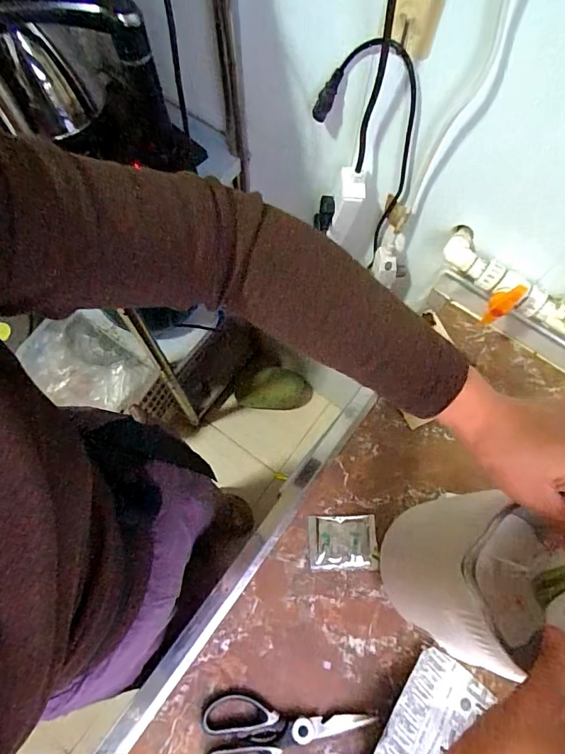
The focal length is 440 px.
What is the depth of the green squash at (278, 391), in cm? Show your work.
Edge pixels: (234, 391), (313, 391)
True size ≈ 25.3 cm
Size in the image = 313 - 234 = 79 px
Depth = focal length × true size / size in the image = 440 × 25.3 / 79 = 140.9 cm
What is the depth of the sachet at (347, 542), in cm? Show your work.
Edge pixels: (308, 543), (377, 544)
True size ≈ 9.1 cm
Size in the image = √((377 - 308)² + (544 - 543)²) = 69 px
Depth = focal length × true size / size in the image = 440 × 9.1 / 69 = 58.0 cm
